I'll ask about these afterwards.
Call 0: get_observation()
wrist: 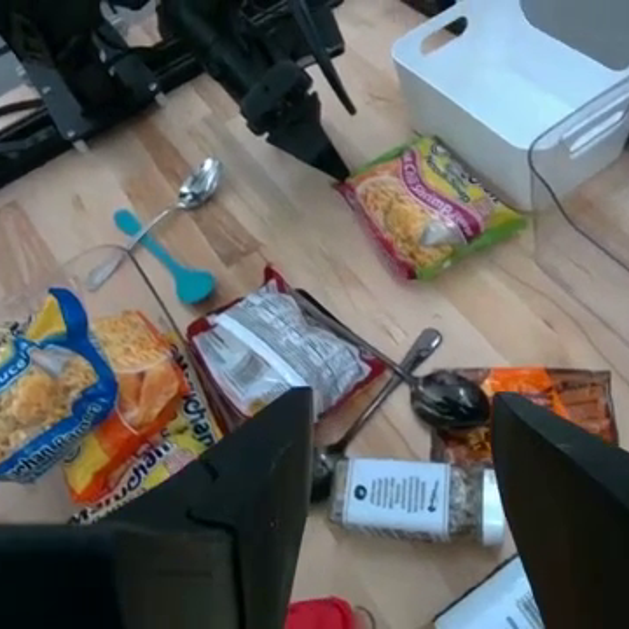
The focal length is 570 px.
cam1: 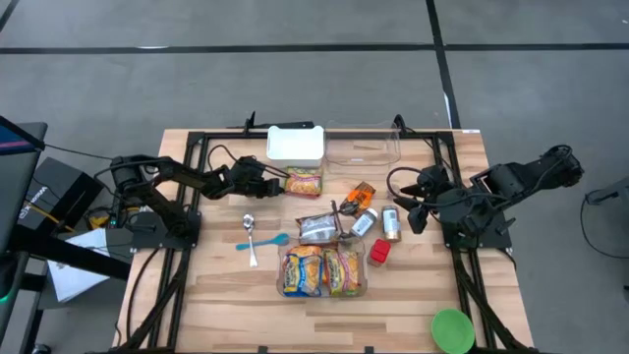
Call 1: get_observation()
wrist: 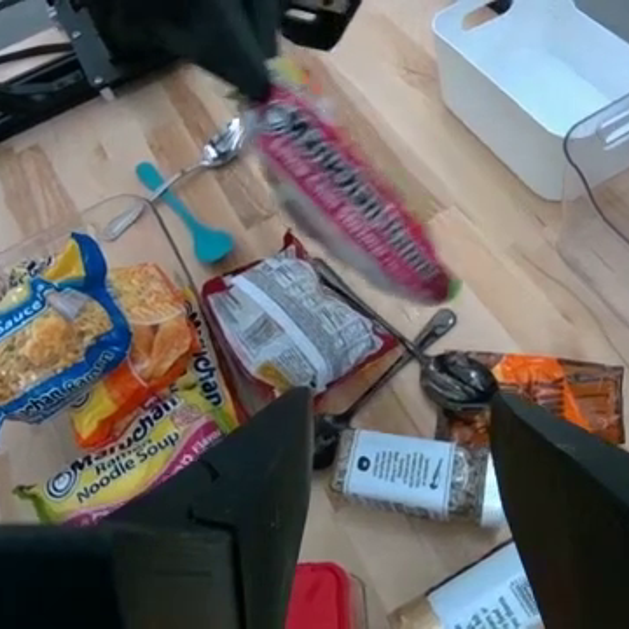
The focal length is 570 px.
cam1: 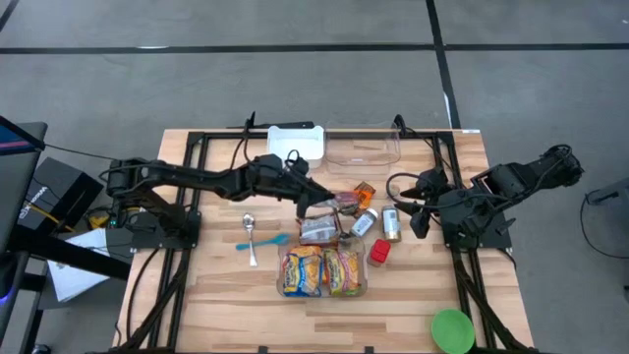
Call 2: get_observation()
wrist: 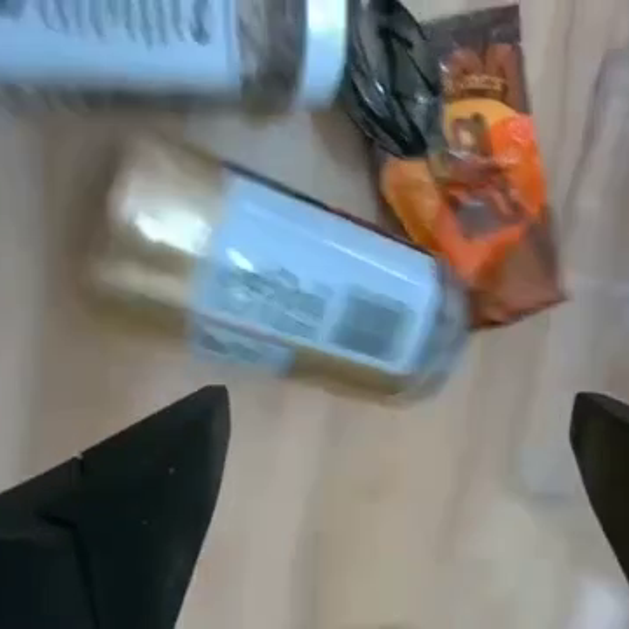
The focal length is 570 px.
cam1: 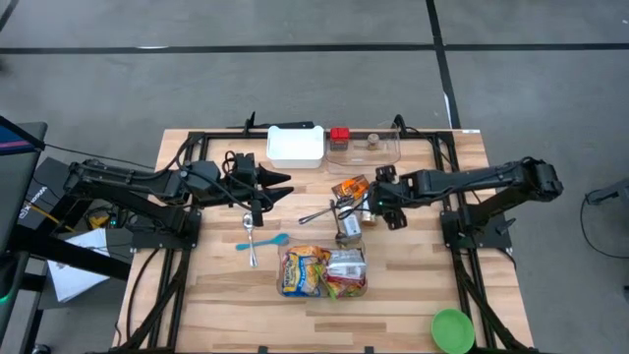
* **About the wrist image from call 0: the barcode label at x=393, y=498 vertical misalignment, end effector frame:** 17.1 cm down
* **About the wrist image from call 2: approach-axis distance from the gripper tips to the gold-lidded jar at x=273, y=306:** 5.4 cm
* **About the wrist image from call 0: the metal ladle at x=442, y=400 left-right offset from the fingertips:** 5.1 cm to the right
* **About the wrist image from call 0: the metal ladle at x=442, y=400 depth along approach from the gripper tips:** 25.5 cm
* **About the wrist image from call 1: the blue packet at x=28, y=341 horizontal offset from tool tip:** 21.2 cm to the left
